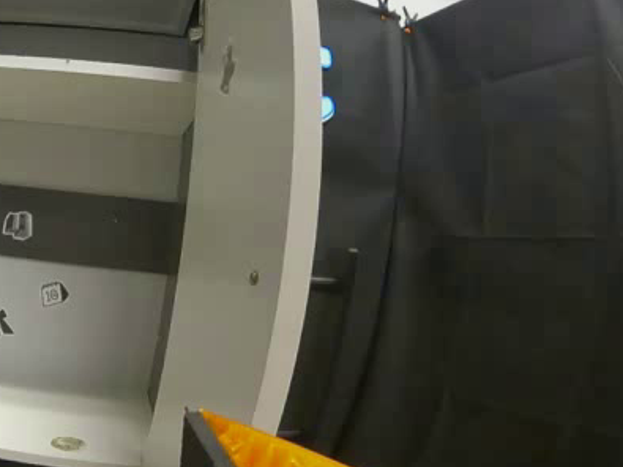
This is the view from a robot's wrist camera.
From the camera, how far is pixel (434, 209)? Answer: Around 1166 millimetres.
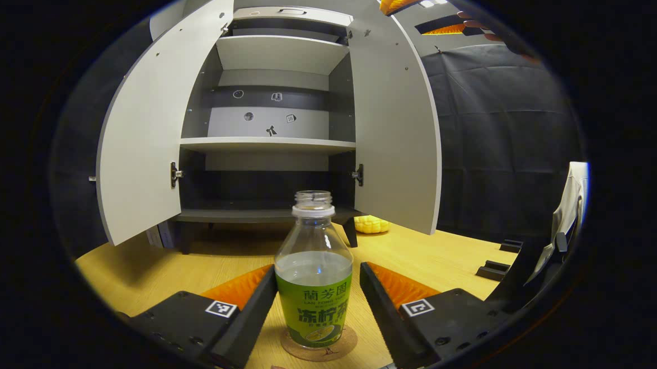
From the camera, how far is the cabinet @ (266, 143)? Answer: Around 403 millimetres.
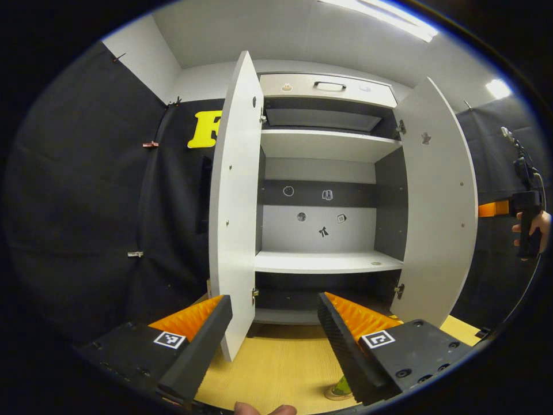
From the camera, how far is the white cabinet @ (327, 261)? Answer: Around 567 millimetres.
